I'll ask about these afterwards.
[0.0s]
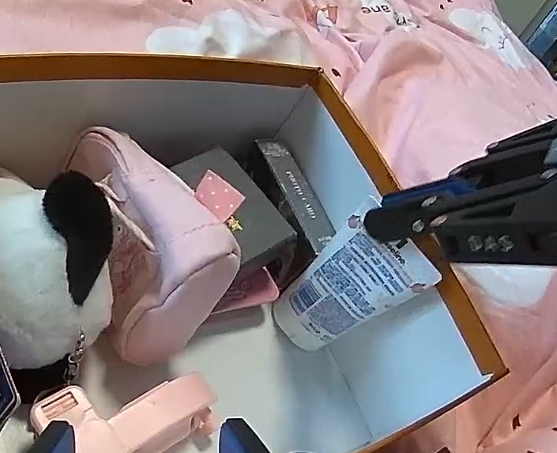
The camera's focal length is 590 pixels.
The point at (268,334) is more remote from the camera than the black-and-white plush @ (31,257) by 13.6 centimetres.
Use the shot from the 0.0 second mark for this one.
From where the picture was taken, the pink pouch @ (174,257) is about 25.4 centimetres away.
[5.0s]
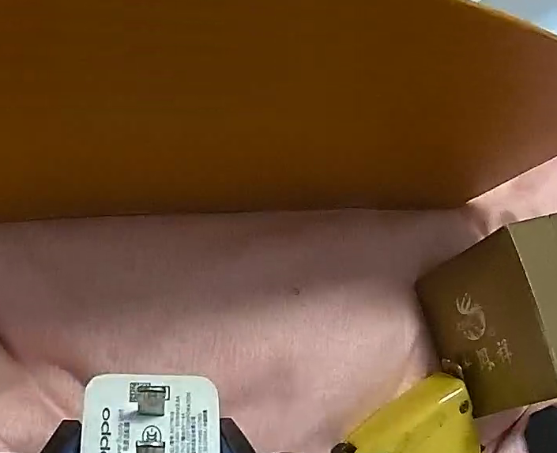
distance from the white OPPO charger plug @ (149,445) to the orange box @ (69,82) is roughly 8.0 centimetres
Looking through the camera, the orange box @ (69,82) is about 10.6 centimetres away.
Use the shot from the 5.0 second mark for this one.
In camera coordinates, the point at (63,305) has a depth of 16.5 centimetres.
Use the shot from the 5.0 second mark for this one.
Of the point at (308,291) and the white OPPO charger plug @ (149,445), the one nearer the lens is the white OPPO charger plug @ (149,445).
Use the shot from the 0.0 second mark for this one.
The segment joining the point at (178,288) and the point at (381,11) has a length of 74.9 centimetres.
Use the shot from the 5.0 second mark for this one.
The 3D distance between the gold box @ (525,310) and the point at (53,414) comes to 15.3 centimetres.
